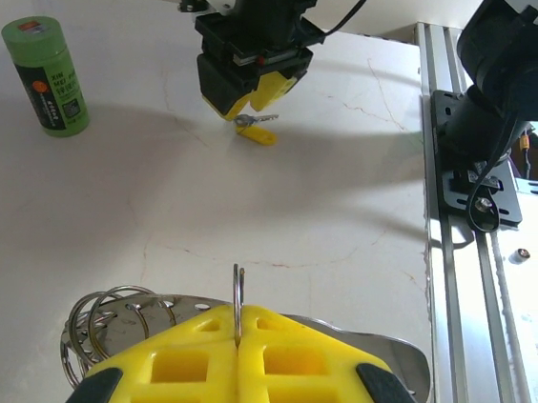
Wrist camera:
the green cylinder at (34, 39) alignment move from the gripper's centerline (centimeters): left: 17 / up: 5
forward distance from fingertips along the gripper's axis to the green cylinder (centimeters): 27
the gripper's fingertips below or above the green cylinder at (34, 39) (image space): below
